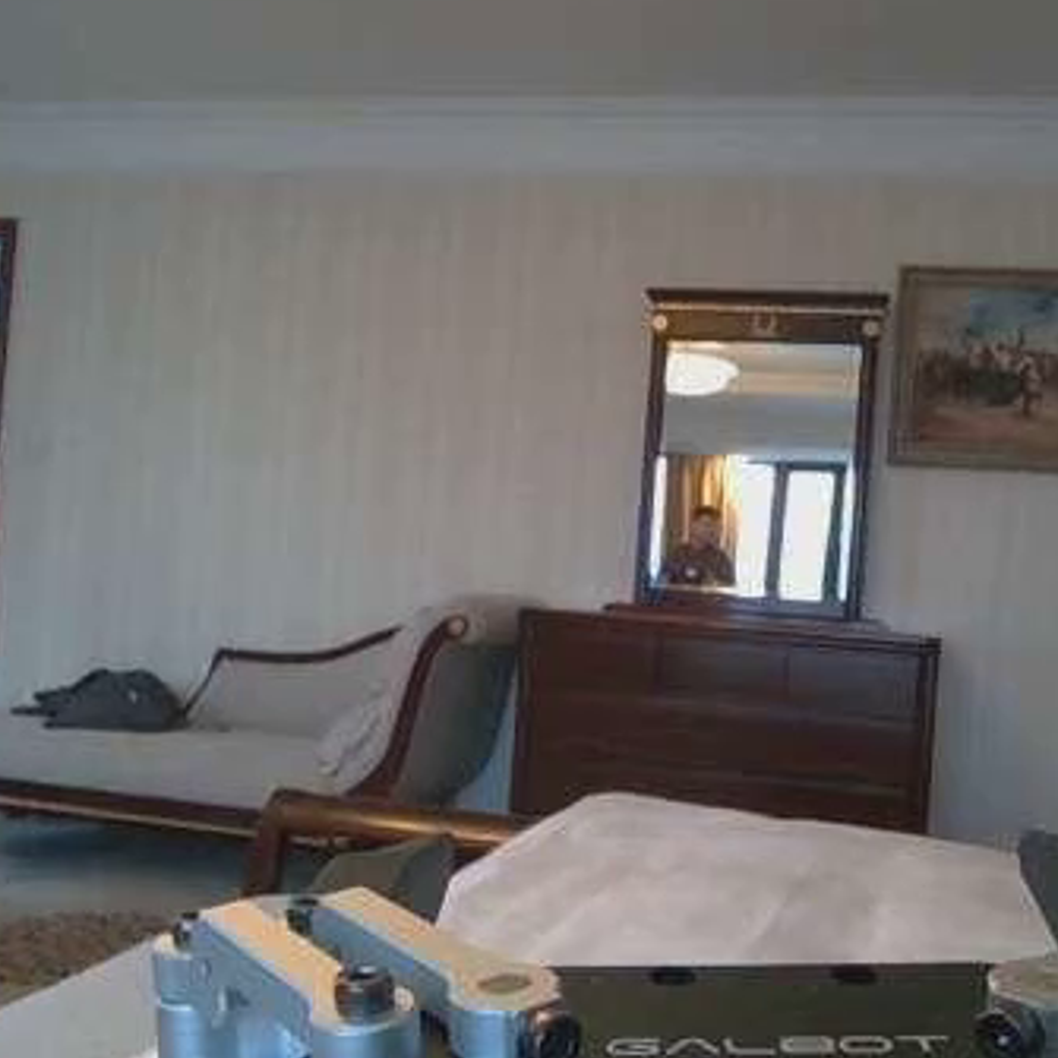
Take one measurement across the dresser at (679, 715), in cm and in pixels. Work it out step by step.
Actual span ≈ 110.3 cm
Opposite edges: (519, 708), (932, 728)
Span in the image = sqrt((932 - 519)^2 + (728 - 708)^2) = 413 px
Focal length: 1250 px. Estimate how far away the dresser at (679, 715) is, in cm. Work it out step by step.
Depth = focal length * actual span / span in the image = 1250 * 110.3 / 413 = 333.8 cm
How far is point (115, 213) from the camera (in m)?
4.130
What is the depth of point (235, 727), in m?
3.868
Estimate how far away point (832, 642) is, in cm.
323.9
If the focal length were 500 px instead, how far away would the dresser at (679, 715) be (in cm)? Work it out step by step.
Depth = focal length * actual span / span in the image = 500 * 110.3 / 413 = 133.5 cm
